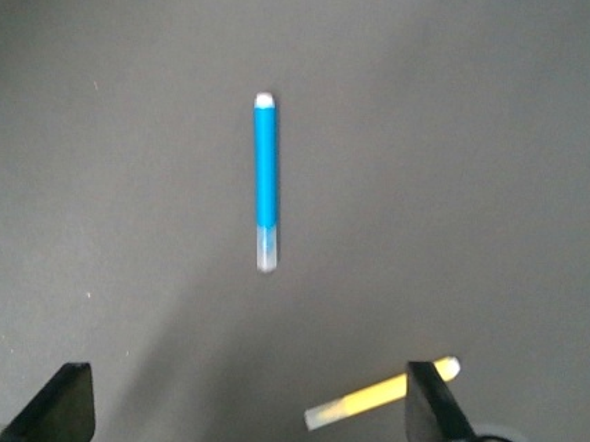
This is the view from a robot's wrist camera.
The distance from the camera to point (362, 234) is 42.5 centimetres.
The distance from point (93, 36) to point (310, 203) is 20.5 centimetres.
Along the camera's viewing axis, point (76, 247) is 41.8 centimetres out.
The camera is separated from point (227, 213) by 41.6 centimetres.
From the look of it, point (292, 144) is 40.5 centimetres from the camera.
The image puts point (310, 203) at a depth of 41.7 centimetres.
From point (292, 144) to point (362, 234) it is 9.0 centimetres.
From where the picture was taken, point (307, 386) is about 45.5 centimetres away.
